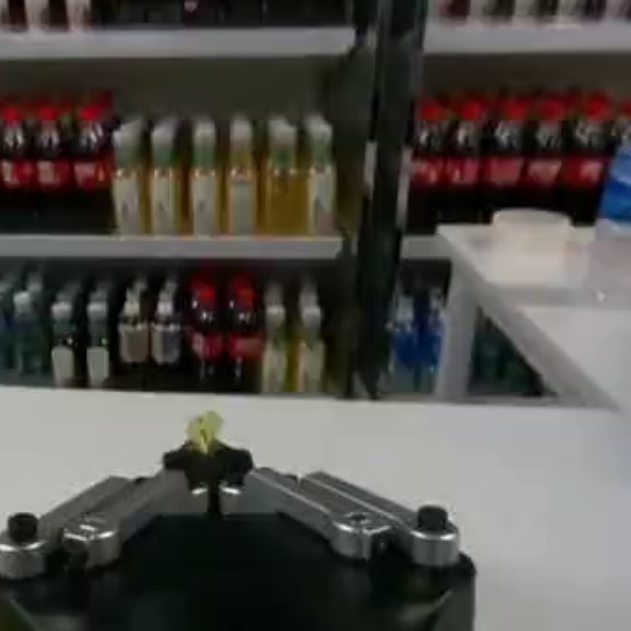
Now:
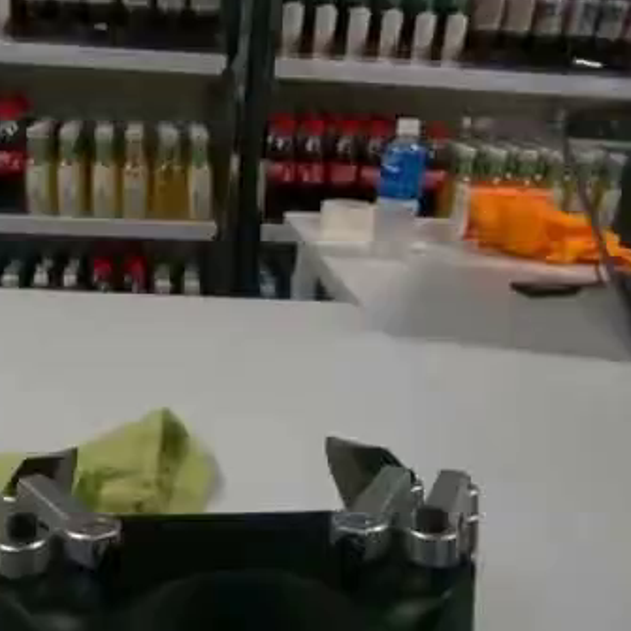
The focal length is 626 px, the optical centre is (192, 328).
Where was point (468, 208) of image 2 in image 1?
out of view
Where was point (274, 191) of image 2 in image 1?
[417, 196]
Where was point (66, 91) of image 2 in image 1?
[160, 85]
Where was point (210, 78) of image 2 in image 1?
[333, 59]
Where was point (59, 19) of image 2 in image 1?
[148, 0]
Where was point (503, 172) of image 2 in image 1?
out of view
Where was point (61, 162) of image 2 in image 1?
[153, 173]
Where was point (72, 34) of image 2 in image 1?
[165, 17]
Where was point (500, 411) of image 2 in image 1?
out of view
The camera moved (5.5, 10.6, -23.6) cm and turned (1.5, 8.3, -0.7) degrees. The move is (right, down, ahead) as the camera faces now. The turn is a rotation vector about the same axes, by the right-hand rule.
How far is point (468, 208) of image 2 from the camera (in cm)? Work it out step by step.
Match in image 1: out of view, so can't triangulate
Depth by eye ≈ 111.8 cm
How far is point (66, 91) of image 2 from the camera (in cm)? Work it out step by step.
Match in image 1: (160, 85)
Lens distortion: small
With the camera's turn undone = (160, 85) rotated by (-1.5, -8.3, 0.7) degrees = (71, 99)
Parallax in y = 99 − 91 = 8 px, too small to triangulate
Depth by eye ≈ 162.3 cm
